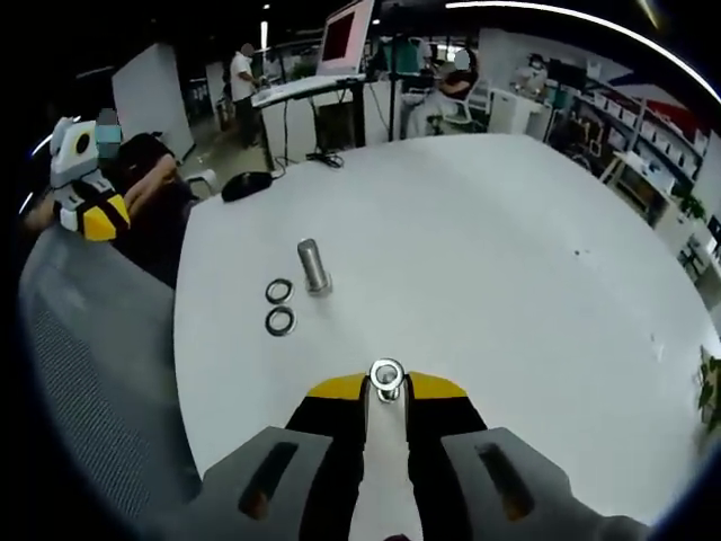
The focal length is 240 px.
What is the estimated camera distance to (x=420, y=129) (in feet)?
6.263

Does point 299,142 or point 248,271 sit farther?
point 299,142

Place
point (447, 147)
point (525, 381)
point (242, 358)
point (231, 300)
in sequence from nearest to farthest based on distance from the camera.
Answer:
1. point (525, 381)
2. point (242, 358)
3. point (231, 300)
4. point (447, 147)

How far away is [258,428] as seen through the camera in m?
0.161

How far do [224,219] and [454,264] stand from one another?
0.389 meters

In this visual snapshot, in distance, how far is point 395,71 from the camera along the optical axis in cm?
129.7

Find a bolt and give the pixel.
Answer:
(386,379)

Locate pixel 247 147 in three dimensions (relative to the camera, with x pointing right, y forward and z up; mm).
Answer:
(-1874, 2747, 1769)

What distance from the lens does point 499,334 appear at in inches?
8.76

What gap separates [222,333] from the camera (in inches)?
8.80

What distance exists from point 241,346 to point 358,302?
13.8cm

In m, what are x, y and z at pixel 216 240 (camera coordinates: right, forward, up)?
(-0.262, 0.326, 0.047)

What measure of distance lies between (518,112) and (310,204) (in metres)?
3.628

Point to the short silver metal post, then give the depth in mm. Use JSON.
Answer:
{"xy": [311, 266], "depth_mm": 224}

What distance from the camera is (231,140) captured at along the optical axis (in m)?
3.123

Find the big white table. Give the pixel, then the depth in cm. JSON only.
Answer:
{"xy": [507, 225], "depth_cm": 33.7}

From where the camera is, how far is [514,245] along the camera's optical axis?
309mm

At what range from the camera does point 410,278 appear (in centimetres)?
27.1

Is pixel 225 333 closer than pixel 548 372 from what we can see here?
No

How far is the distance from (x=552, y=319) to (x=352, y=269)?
25.4cm
